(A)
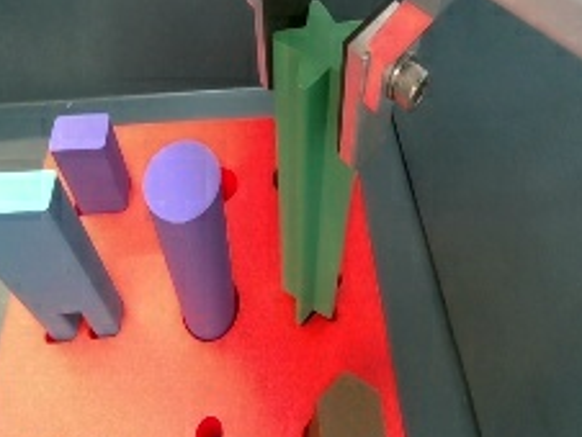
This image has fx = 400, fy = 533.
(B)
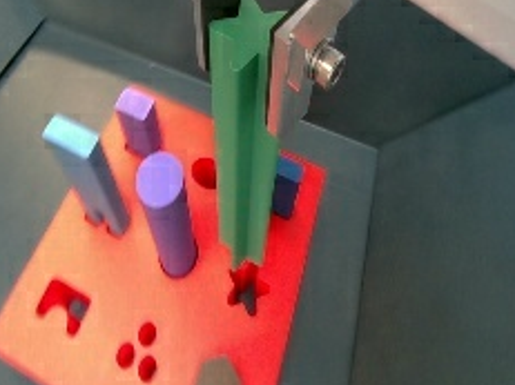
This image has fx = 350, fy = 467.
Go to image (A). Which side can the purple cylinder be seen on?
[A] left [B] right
[A] left
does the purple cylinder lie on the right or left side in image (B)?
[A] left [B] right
[A] left
